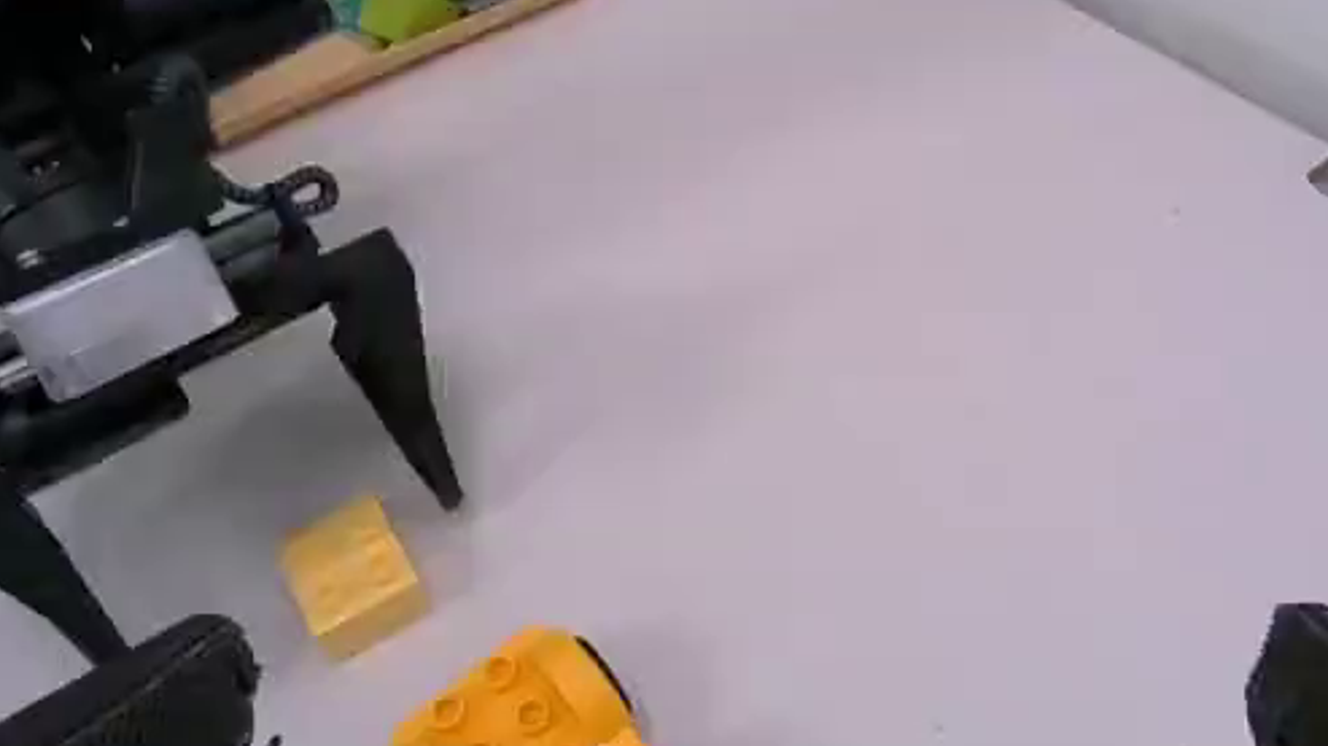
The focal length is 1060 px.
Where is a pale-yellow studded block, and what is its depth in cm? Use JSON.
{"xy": [351, 577], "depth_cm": 30.6}
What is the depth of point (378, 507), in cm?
32.3
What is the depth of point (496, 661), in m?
0.285
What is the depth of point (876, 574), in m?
0.325
